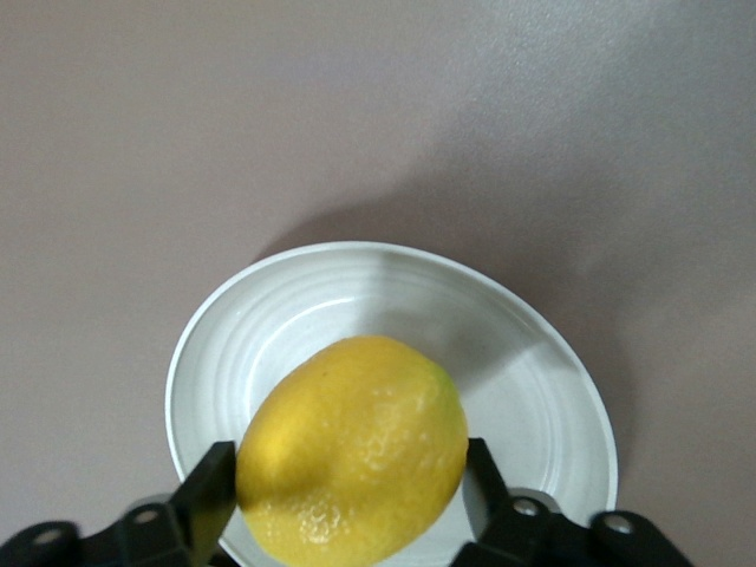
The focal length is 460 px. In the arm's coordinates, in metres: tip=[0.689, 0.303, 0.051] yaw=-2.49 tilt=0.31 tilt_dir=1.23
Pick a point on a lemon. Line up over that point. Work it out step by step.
Lemon: at (352, 449)
Where the gripper would land: (350, 451)
Error right in the picture ≈ 0.014 m
Error up in the picture ≈ 0.031 m
Picture right, in the arm's axes = (cos(yaw), sin(yaw)) = (cos(-2.49), sin(-2.49)) = (-0.795, -0.606)
Picture up, in the arm's axes = (-sin(yaw), cos(yaw)) = (0.606, -0.795)
Move = error right × picture right + error up × picture up = 0.014 × (-0.795, -0.606) + 0.031 × (0.606, -0.795) = (0.008, -0.033) m
Target = tip + move = (0.689, 0.303) + (0.008, -0.033) = (0.697, 0.270) m
Distance to move = √(0.008² + (-0.033)²) = 0.034 m
Lined up to begin with (within 0.02 m)? 0.034 ≥ 0.02, so no
